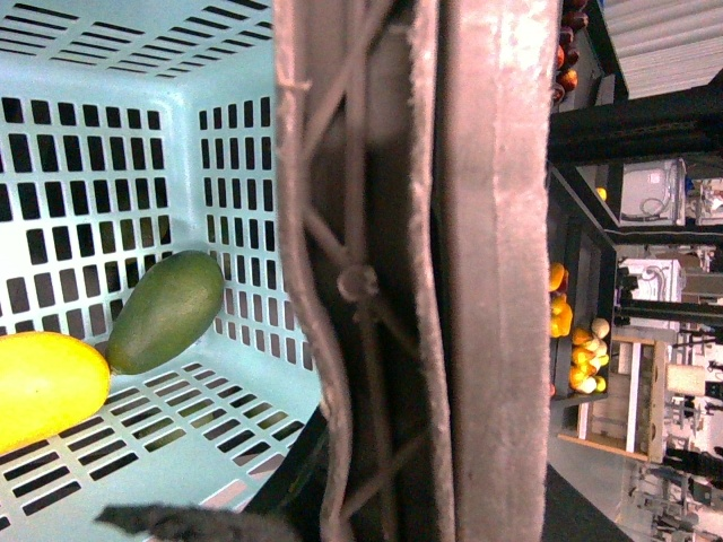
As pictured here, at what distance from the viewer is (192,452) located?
0.847 ft

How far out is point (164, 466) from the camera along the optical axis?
247mm

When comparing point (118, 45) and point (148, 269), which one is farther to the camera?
point (148, 269)

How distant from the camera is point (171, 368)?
1.105 feet

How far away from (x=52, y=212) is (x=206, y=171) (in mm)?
98

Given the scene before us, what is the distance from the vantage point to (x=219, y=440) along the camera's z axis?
0.266 meters

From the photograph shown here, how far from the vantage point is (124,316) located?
289mm

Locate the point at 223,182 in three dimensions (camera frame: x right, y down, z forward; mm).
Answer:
(-97, -67, 316)

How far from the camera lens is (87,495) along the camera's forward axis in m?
0.226

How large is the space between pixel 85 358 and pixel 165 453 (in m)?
0.071

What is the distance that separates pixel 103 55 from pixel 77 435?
0.706ft

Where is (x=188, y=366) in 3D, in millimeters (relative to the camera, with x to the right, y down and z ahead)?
(-132, 68, 343)

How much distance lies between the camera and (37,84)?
250mm

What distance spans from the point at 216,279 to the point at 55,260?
0.318 feet

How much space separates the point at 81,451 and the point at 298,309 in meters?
0.248

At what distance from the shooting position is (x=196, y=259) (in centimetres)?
31.7

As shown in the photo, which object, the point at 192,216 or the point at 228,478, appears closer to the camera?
the point at 228,478

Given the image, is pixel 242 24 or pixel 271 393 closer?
pixel 242 24

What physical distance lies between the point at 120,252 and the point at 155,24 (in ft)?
0.512

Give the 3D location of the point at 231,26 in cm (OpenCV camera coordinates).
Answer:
(-6.1, -11.8, 21.0)

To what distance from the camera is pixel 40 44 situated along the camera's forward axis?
0.218 m
